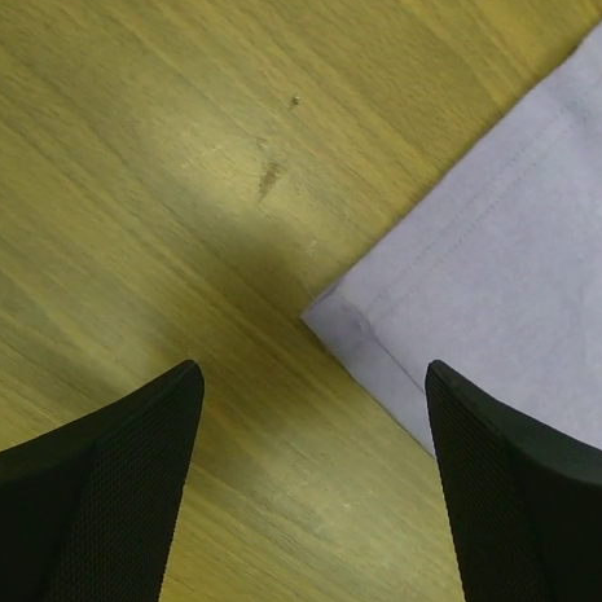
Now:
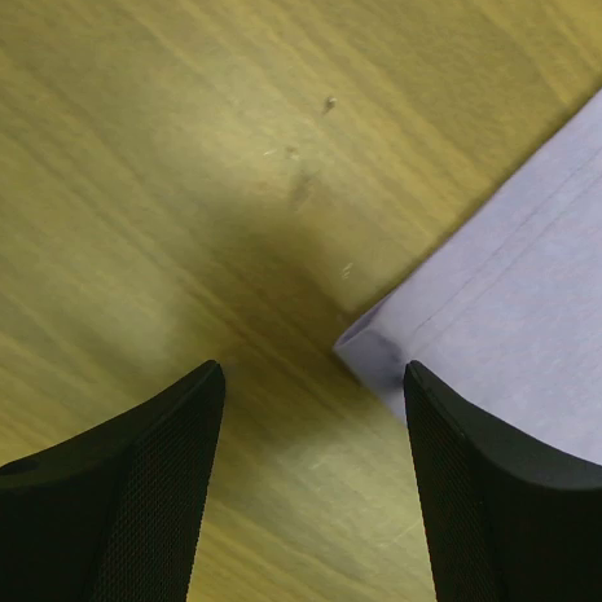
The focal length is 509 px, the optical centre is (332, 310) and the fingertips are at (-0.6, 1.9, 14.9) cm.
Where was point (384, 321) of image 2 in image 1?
[346, 292]
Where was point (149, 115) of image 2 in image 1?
[134, 107]
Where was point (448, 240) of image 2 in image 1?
[401, 220]
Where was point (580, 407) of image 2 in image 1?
[524, 372]
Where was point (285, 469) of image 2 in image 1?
[258, 433]
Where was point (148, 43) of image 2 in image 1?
[134, 45]
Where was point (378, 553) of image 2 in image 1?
[345, 512]
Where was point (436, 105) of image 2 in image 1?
[388, 104]
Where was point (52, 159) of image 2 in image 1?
[45, 145]
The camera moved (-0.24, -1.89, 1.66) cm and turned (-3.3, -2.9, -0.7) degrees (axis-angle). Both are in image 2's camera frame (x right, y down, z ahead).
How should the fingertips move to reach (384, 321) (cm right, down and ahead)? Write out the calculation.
Match in image 1: (346, 292)
Lens distortion: small
Without the rotation = (346, 292) rotated by (3.3, 2.9, 0.7) degrees = (372, 263)
Parallax in y = 263 - 321 = -58 px
Pixels from centre = 263 - 310 = -47 px
Depth = (focal length × move down - pixels from centre × move ahead) / parallax = (509 × (-1.89) - (-47) × 1.66) / (-58) = (-962.01 - (-78.02)) / (-58) = -883.99 / (-58) = 15.2 cm
Right of the camera = (x - centre x) × depth / focal length = (384 - 332) × 15.2 / 509 = 1.6 cm
Down from the camera = (y - centre y) × depth / focal length = (321 - 310) × 15.2 / 509 = 0.3 cm
From the fingertips = (right, down, depth) - fingertips = (1.6, 0.3, 15.2) - (-0.6, 1.9, 14.9) = (2.2, -1.6, 0.3) cm
Would the fingertips close on that exact spot? maybe
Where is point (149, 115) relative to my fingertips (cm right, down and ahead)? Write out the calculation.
Match in image 1: (134, 107)
Lens distortion: small
Without the rotation = (134, 107) rotated by (3.3, 2.9, 0.7) degrees = (161, 74)
Parallax in y = 74 - 115 = -41 px
Pixels from centre = 74 - 310 = -236 px
Depth = (focal length × move down - pixels from centre × move ahead) / parallax = (509 × (-1.89) - (-236) × 1.66) / (-41) = (-962.01 - (-391.76)) / (-41) = -570.25 / (-41) = 13.9 cm
Right of the camera = (x - centre x) × depth / focal length = (149 - 332) × 13.9 / 509 = -5.0 cm
Down from the camera = (y - centre y) × depth / focal length = (115 - 310) × 13.9 / 509 = -5.3 cm
From the fingertips = (right, down, depth) - fingertips = (-5.0, -5.3, 13.9) - (-0.6, 1.9, 14.9) = (-4.4, -7.2, -1.0) cm
Would the fingertips close on that exact spot? no
